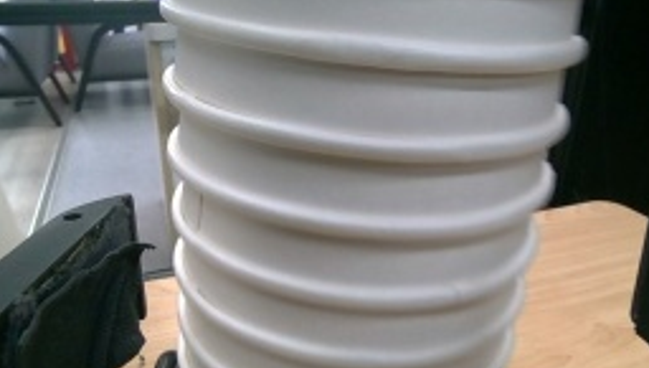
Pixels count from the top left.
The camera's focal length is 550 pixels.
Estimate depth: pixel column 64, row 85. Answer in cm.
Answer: 355.6 cm.
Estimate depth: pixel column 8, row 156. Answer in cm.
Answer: 261.2 cm.
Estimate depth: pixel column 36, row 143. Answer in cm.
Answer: 280.2 cm.
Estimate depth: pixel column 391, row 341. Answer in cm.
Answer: 10.4 cm.
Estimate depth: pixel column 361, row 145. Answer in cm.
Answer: 8.9 cm.
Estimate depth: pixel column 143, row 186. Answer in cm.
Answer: 229.7 cm.
